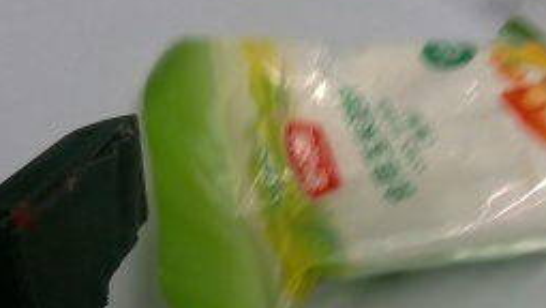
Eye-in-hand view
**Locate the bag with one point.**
[362, 155]

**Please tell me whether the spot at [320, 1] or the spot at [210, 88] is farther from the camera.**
The spot at [320, 1]

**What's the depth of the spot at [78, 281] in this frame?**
About 2.9 inches

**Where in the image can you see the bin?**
Can't see any bin

